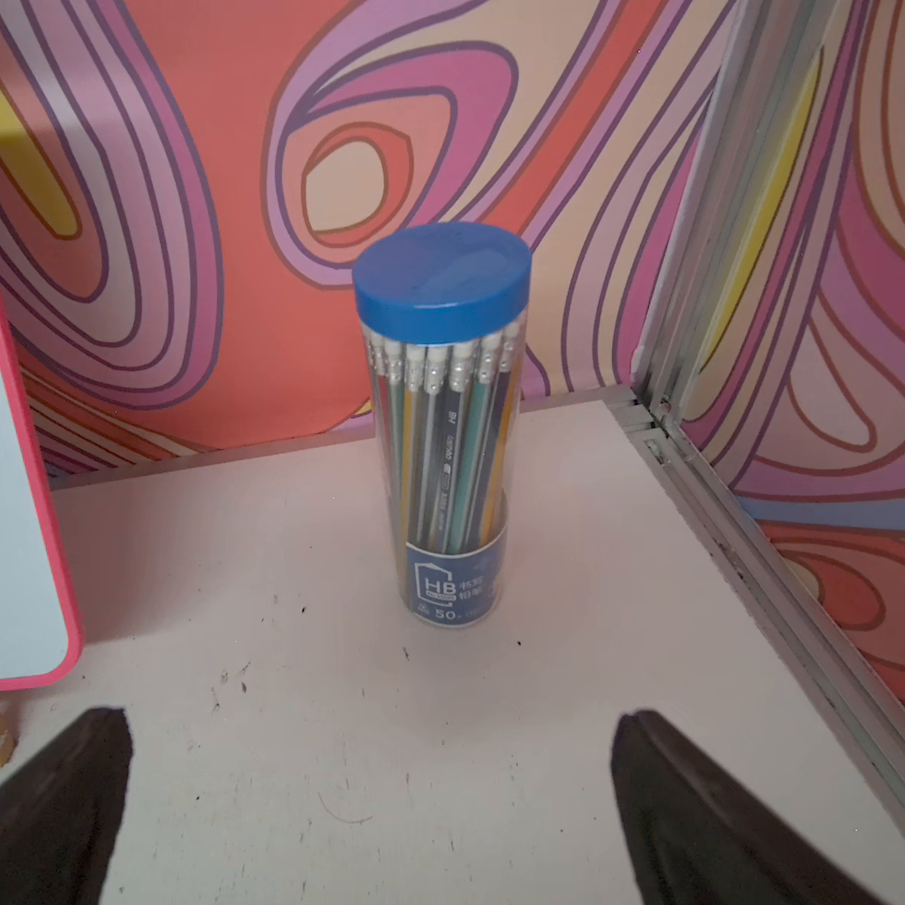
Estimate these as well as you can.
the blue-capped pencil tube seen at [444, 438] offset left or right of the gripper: 2.5 centimeters to the right
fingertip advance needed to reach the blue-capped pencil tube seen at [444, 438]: 13.7 centimeters
